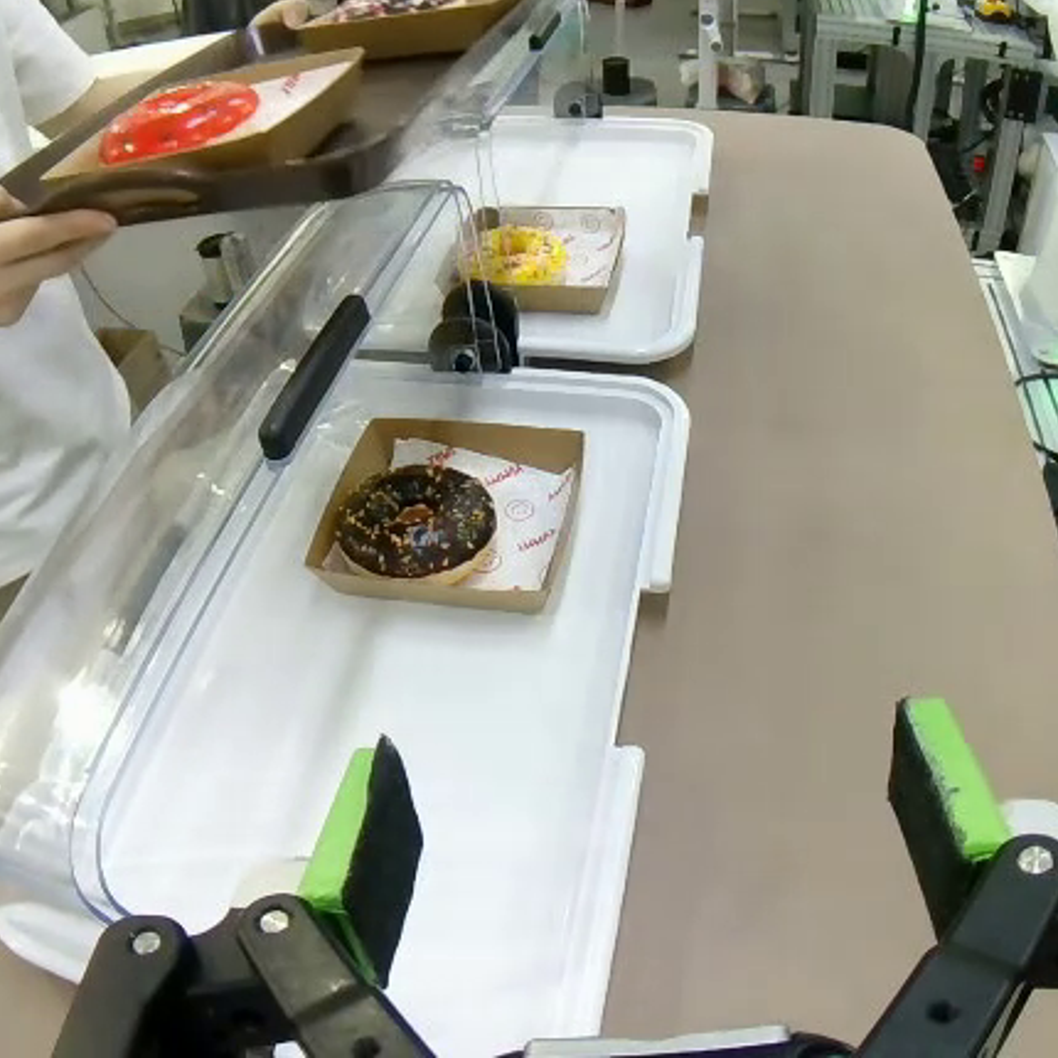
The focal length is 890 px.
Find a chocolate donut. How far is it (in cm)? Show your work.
Pixel: (414, 522)
Edge pixels: (340, 514), (494, 531)
Size in the image = sqrt((494 - 340)**2 + (531 - 514)**2) = 155 px
True size ~ 9.3 cm
Distance = focal length * true size / size in the image = 890 * 9.3 / 155 = 53.4 cm
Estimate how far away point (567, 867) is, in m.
0.39
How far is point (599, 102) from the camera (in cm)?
96.9
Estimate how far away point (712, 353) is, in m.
0.66
